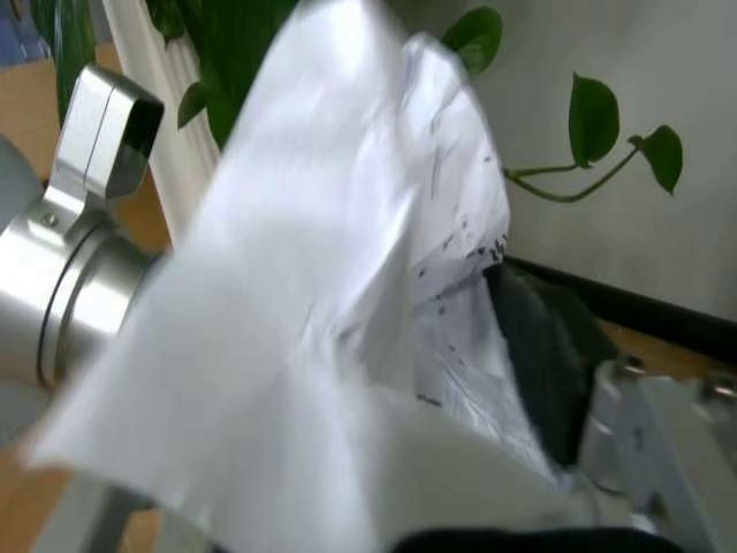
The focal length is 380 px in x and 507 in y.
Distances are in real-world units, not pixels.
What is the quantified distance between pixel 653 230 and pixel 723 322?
0.16 m

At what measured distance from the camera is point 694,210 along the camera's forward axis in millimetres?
609

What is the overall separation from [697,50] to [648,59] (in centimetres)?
5.8

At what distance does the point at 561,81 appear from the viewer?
27.14 inches

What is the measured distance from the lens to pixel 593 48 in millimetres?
638

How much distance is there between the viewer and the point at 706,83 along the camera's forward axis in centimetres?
55.1

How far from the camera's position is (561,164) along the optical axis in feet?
2.43

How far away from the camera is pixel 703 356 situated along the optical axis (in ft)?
2.15

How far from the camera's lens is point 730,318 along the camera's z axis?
0.62m

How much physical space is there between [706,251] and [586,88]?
46.3cm

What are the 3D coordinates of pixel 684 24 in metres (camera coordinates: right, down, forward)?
(0.480, -0.287, 0.549)

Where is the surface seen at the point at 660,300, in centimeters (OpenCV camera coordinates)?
(55.5, 2.8, 68.7)

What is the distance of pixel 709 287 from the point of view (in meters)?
0.63

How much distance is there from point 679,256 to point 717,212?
7.6 cm

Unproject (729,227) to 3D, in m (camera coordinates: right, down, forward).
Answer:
(0.584, -0.063, 0.586)

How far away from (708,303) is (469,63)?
0.58 m

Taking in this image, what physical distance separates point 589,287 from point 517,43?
401mm

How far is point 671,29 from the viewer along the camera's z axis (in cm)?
55.9
